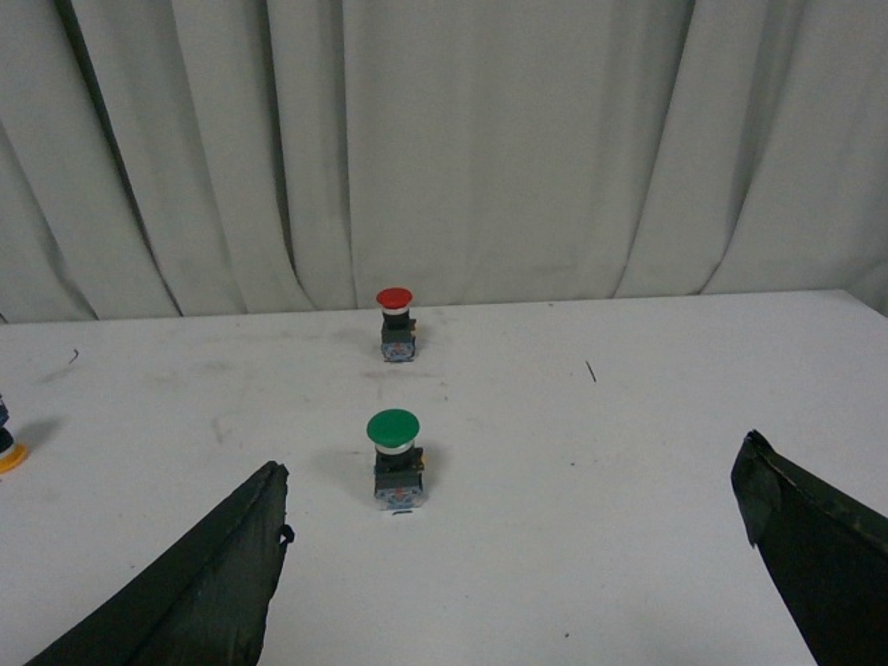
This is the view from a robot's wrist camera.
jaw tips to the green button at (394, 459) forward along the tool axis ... 8.9 inches
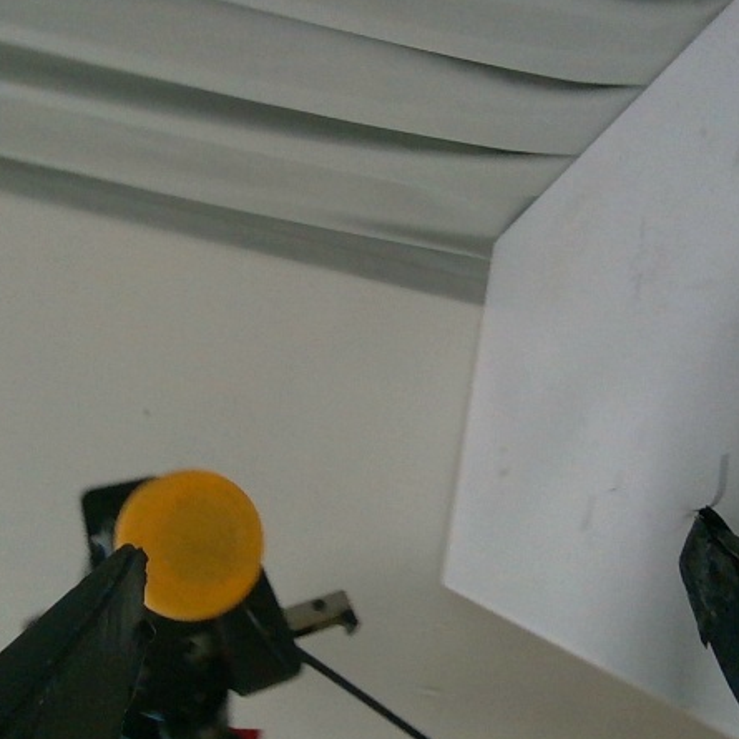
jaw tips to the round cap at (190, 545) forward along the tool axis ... 2.5 inches
